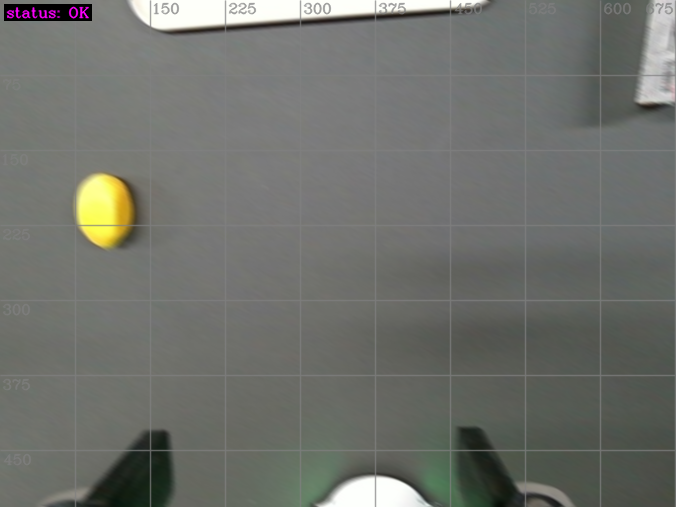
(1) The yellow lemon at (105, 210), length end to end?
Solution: 8.6cm
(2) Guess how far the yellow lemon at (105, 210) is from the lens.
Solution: 55.1cm
